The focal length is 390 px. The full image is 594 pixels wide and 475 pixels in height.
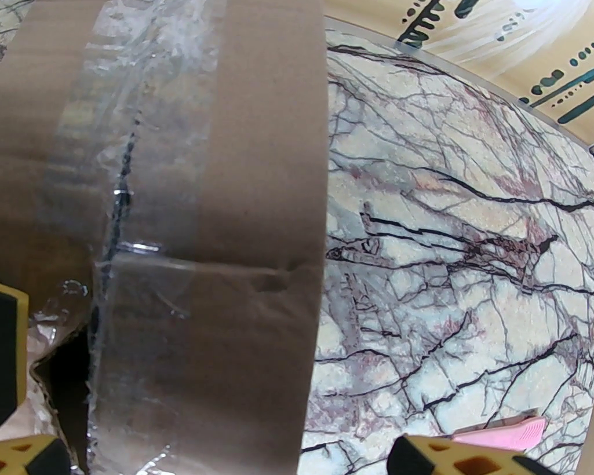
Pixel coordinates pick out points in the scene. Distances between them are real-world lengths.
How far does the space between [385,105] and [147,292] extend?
30.9 cm

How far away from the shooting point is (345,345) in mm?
290

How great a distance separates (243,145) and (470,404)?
32.1 cm

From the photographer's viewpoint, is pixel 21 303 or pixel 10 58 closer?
pixel 21 303

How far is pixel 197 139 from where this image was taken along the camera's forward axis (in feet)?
0.394

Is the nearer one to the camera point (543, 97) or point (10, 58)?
point (10, 58)

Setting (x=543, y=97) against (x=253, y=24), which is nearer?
(x=253, y=24)

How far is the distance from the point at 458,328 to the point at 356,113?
0.213 metres

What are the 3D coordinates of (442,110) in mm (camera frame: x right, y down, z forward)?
(156, -129, 368)

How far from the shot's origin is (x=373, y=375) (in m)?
0.291

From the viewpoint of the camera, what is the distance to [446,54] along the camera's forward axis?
1.300ft

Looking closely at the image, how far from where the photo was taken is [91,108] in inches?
4.56

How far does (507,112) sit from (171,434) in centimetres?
47.6

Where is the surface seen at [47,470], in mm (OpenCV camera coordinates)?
(-57, 57, 65)

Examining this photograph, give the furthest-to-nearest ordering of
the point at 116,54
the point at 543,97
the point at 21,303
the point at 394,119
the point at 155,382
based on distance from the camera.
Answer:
the point at 543,97, the point at 394,119, the point at 116,54, the point at 155,382, the point at 21,303

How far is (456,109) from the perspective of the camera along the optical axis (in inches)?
14.75

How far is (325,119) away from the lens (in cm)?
13.1

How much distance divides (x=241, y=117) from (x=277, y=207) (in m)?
0.033

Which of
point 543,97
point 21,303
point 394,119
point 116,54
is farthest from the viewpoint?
point 543,97

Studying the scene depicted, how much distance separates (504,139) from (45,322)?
1.488ft

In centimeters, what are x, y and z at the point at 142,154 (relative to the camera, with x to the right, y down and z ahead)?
(-4.8, -2.7, 11.5)

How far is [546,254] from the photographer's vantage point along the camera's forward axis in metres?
0.372

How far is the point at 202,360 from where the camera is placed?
4.16 inches
